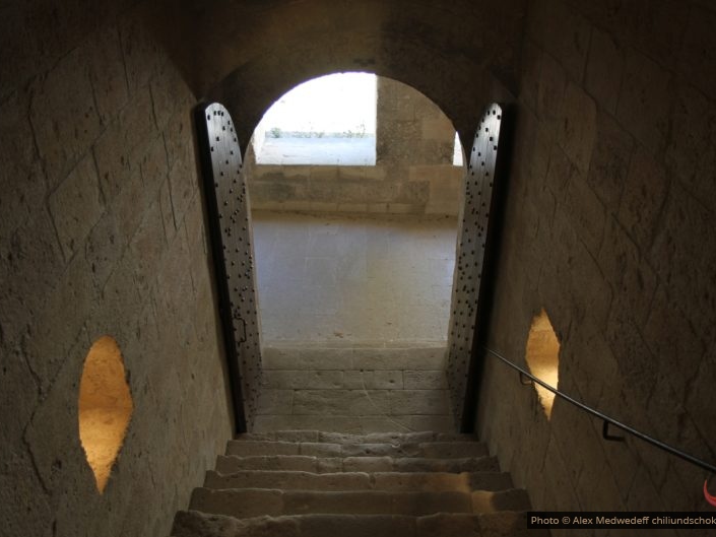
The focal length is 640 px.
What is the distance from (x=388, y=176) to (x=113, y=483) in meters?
7.27

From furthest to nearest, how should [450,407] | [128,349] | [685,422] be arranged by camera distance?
[450,407], [128,349], [685,422]

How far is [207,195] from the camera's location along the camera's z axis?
4056 mm

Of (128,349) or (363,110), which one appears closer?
(128,349)

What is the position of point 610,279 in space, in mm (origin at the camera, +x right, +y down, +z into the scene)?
(998, 44, 2522)

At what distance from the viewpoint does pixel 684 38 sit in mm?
1923

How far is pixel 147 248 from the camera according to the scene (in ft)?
9.70

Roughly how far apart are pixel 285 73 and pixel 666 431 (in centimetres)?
372

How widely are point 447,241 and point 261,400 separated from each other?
4.06 metres

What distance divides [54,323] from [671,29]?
2.16m

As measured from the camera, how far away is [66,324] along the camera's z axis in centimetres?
213

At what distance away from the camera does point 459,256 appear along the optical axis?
5537mm

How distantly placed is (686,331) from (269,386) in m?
4.49

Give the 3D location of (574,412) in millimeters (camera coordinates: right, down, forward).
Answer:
(994, 663, 2936)

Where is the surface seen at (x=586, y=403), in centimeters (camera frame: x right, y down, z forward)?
(99, 59, 278)

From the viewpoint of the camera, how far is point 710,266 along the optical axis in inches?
71.6

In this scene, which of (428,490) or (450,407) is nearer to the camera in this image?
(428,490)

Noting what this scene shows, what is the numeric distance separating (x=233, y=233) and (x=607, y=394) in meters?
2.88

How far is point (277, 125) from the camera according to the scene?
1038 centimetres

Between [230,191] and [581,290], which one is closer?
[581,290]

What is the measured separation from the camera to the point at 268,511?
3696mm

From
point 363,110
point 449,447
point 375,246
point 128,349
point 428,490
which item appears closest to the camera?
point 128,349

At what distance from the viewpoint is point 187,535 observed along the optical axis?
334 centimetres
